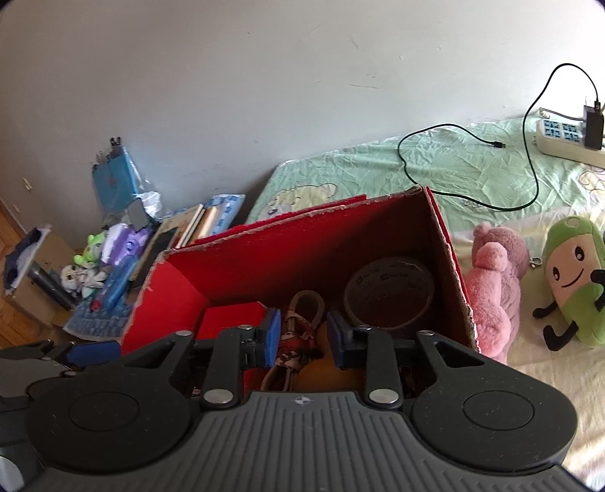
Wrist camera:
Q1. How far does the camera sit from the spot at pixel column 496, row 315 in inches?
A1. 6.0 inches

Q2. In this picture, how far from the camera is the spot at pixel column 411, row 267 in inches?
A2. 9.9 inches

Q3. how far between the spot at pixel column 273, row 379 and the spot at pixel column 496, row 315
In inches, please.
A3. 7.5 inches

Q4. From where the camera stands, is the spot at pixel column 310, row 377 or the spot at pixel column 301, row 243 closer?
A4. the spot at pixel column 310, row 377

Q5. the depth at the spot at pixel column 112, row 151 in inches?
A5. 27.1 inches

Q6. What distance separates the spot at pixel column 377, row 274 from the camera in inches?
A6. 10.8 inches

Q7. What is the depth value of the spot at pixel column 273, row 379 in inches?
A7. 9.2 inches

